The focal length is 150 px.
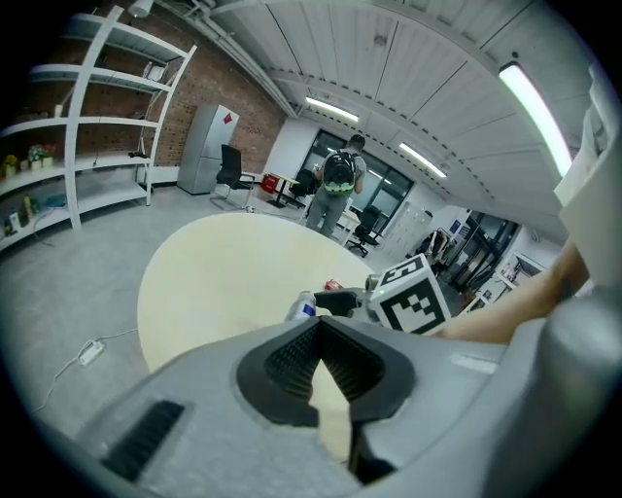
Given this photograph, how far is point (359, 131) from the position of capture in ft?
12.068

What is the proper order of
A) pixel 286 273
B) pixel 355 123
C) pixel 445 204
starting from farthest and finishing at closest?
pixel 445 204
pixel 355 123
pixel 286 273

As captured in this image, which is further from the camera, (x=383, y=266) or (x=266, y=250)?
(x=383, y=266)

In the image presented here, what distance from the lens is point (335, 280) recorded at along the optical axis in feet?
1.965

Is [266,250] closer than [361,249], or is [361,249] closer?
[266,250]

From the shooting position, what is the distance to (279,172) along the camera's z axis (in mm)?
4631

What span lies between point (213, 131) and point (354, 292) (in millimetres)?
2830

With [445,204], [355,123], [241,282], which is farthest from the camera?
[445,204]

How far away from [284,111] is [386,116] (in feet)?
10.789

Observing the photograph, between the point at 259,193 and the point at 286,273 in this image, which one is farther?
the point at 259,193

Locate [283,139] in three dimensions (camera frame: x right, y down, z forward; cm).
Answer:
(-111.7, -347.8, 422.0)

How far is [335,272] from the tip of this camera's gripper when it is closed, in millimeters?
556

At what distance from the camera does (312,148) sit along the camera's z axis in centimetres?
446.1

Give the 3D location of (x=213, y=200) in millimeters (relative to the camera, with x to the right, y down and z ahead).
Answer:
(-1822, -763, 2220)

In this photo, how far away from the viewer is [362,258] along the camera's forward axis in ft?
10.911

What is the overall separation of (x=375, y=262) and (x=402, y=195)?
8.812ft

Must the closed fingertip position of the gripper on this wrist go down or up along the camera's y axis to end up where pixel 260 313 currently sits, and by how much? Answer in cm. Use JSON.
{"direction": "down", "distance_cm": 11.2}

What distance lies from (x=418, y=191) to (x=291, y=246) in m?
5.105

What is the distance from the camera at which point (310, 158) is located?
15.008 feet

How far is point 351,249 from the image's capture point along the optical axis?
11.368ft

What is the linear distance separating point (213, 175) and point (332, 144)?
380.4cm

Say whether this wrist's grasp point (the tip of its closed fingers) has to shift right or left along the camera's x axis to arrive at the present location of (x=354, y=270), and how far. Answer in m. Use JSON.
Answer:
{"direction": "right", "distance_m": 0.191}

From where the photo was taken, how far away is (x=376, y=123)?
275.6cm

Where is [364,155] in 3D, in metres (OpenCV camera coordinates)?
(1.565, -2.909, 4.251)

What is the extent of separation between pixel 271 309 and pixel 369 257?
363.6 centimetres

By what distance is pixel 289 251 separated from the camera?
2.029 feet

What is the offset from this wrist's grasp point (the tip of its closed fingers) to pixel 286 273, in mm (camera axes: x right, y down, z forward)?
(-112, 48, 378)
